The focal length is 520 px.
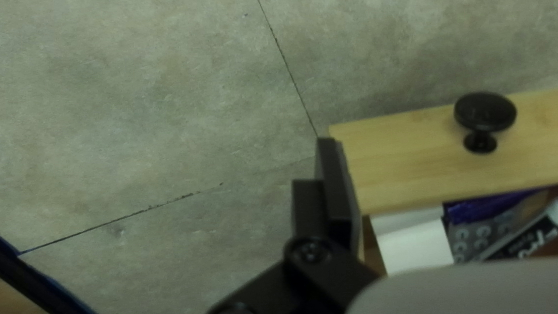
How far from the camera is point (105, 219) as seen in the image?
47.3 cm

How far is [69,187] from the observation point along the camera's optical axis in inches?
17.38

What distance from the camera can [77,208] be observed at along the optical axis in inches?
18.13

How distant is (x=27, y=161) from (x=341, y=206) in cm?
37.1

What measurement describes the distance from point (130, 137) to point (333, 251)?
13.08 inches

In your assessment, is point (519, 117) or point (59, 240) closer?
point (519, 117)

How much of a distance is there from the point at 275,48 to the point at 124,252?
0.268 meters

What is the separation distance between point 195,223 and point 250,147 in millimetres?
107

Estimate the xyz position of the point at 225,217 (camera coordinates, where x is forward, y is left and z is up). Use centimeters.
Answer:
(48.9, 5.0, -5.7)

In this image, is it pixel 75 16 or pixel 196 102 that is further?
pixel 196 102

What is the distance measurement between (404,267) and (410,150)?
0.259 feet

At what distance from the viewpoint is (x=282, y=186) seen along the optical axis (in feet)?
1.530

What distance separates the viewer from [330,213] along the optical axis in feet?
0.376

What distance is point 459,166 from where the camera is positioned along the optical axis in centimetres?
27.5

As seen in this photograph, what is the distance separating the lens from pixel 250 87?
388 mm

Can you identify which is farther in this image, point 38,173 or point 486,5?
point 38,173

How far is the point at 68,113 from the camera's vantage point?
1.272ft

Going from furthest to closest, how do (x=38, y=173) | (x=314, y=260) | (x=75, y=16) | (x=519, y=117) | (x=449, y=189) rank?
(x=38, y=173) > (x=75, y=16) > (x=519, y=117) > (x=449, y=189) > (x=314, y=260)

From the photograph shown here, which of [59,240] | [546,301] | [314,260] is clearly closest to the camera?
[546,301]

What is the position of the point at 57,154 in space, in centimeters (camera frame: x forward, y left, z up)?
(41.5, 17.8, 0.3)

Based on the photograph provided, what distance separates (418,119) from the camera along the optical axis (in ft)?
1.005

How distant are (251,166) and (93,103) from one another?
13.8 centimetres

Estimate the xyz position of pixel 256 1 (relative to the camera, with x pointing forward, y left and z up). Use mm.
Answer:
(340, 15, 103)
